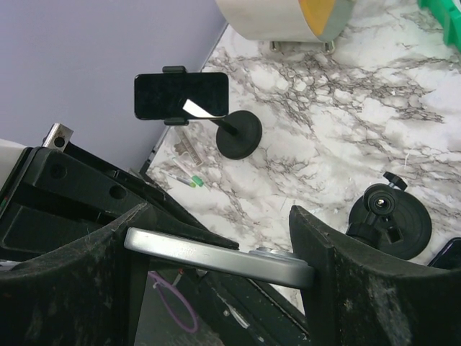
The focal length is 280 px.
**Question:** Would a rule saying the gripper must be to the right of the black phone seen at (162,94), in the camera's view, be satisfied?
**Answer:** yes

**Question:** A person stands in front of the camera, facing it. Which of their hands, right or left, is nearer to the black clamp stand seen at (407,223)?
**Answer:** left

**Question:** Which border of the frame, left or right, lies nearest the black clamp stand seen at (407,223)?
**Answer:** right

